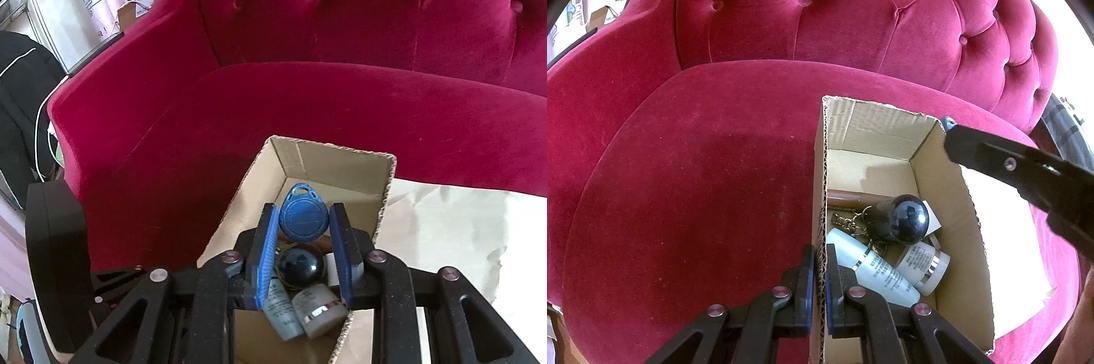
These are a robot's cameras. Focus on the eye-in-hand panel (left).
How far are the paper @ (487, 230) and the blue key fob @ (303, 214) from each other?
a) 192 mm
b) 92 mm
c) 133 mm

a)

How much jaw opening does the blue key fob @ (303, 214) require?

28 mm.

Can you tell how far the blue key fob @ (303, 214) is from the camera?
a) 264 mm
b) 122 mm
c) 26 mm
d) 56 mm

b)

